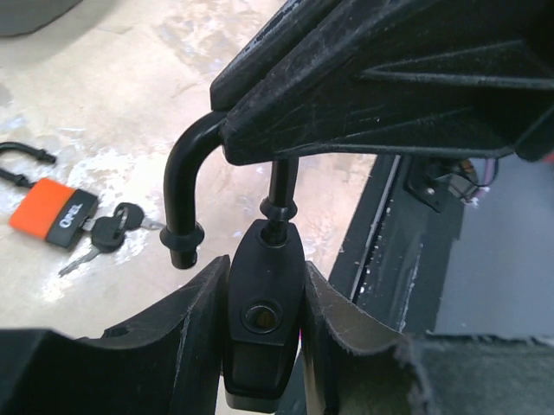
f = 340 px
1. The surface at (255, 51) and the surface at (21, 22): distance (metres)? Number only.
0.300
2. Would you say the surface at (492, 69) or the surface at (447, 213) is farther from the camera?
surface at (447, 213)
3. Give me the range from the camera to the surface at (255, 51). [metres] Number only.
0.075
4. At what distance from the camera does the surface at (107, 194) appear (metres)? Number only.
0.280
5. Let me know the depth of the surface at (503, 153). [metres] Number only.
0.092
